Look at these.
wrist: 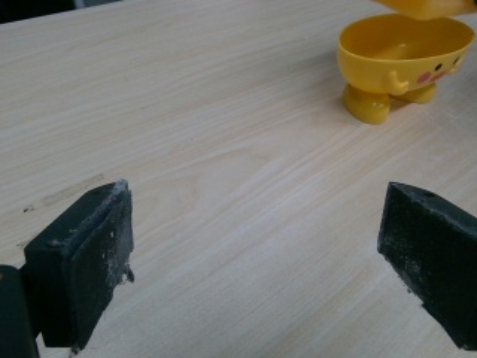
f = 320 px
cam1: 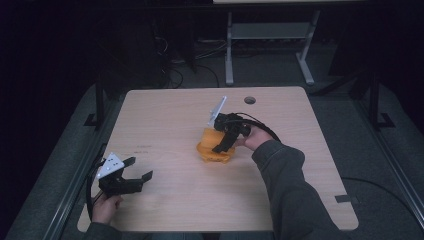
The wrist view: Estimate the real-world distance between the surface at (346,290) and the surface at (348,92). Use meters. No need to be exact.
0.17m.

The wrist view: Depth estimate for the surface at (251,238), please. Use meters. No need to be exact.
0.19m.

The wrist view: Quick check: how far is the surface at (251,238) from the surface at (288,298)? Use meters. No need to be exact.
0.04m.

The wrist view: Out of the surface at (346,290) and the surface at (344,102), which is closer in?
The surface at (346,290).

